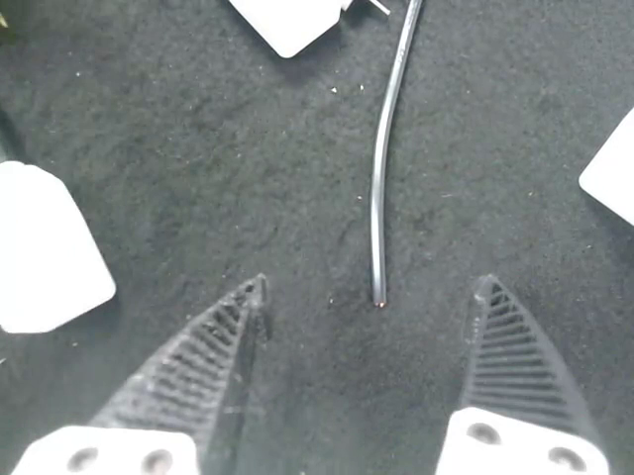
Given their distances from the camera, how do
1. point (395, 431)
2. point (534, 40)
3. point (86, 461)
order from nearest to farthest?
point (86, 461) < point (395, 431) < point (534, 40)

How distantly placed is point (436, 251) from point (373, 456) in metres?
0.072

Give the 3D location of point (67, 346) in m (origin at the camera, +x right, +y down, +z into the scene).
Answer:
(-0.082, 0.039, 0.153)

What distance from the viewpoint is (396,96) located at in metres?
0.167

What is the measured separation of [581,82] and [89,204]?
7.41 inches

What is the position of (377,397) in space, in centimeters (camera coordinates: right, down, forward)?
(2.2, 5.6, 15.2)

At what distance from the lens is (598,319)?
0.515ft

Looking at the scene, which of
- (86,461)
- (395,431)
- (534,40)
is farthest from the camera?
(534,40)

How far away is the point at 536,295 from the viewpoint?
0.158m

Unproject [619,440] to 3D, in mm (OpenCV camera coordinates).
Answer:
(104, 71, 150)

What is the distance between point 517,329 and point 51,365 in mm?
145

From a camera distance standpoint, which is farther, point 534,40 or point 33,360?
point 534,40

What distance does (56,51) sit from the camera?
17.0cm

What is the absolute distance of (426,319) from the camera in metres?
0.156

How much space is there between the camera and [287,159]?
165mm

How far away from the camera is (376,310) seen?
0.513 ft

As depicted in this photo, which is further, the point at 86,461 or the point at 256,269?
the point at 256,269

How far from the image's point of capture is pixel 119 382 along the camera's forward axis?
15.2cm

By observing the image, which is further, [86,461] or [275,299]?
[275,299]

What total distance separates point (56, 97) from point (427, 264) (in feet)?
0.488

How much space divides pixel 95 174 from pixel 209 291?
5.9 centimetres

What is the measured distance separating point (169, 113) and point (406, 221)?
9.6 cm

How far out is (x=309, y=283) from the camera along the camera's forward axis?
6.20 inches
